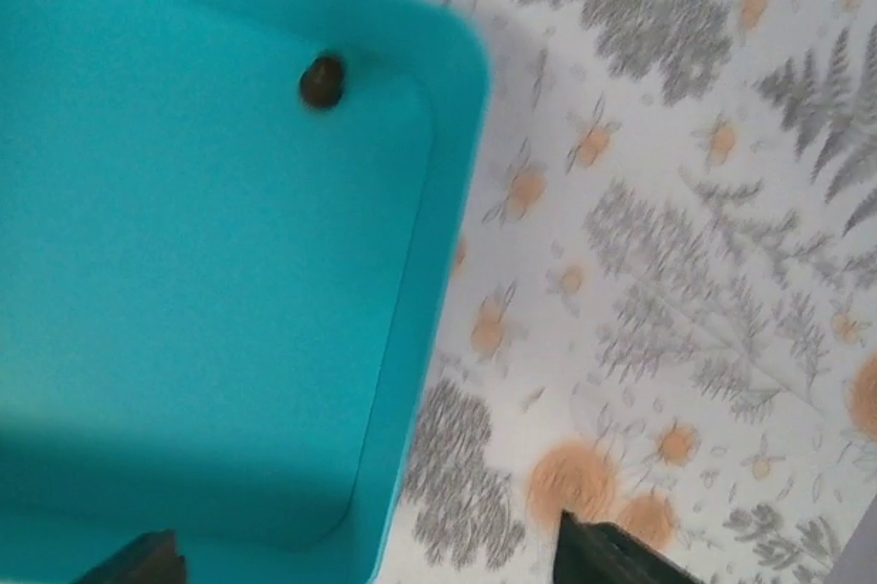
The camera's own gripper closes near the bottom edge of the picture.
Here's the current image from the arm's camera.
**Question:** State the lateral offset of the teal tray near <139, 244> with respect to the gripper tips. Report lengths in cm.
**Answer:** 8.7 cm to the left

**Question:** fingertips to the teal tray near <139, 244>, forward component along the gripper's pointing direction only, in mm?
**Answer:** 134 mm

